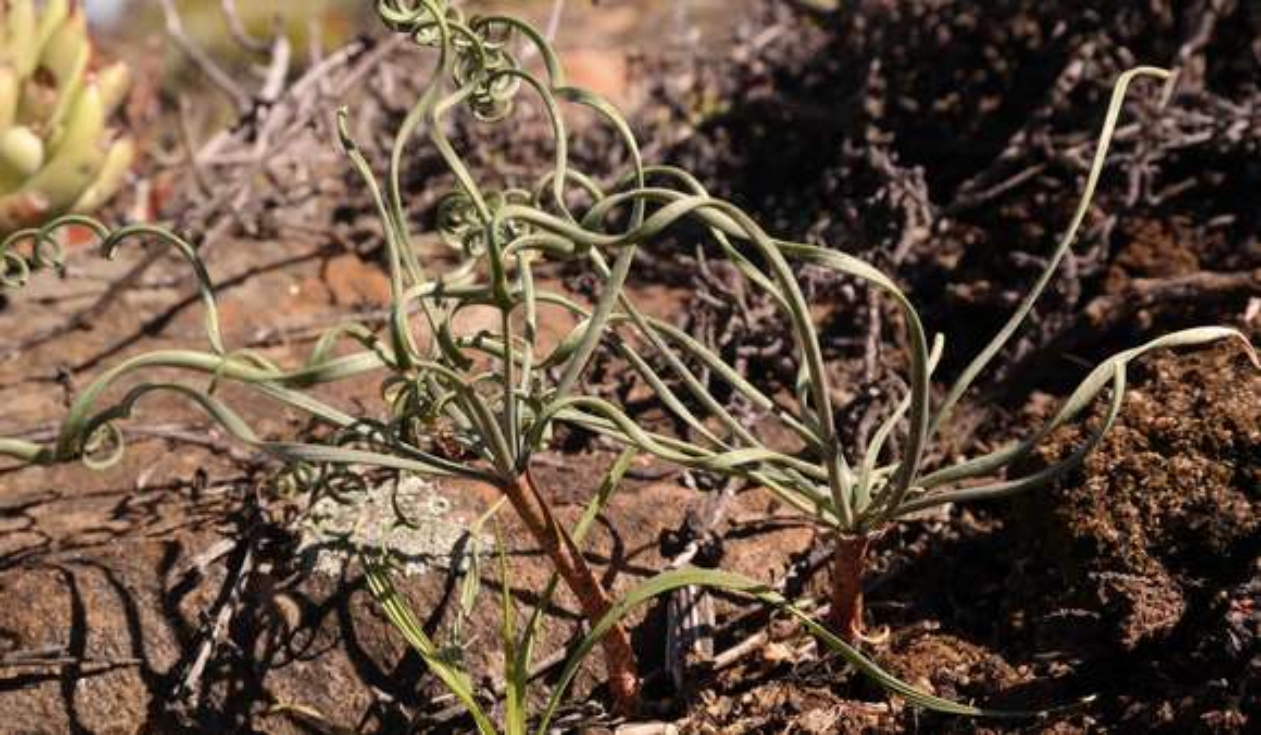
Looking at the picture, what's the actual width of the reddish plant stem at [579, 588], in inches?
Answer:
0.2
Could you estimate how far the reddish plant stem at [579, 588] is from the camera, in inches?
Answer:
12.6
Figure out the length of the reddish plant stem at [579, 588]. Use inches.
Answer:
1.7
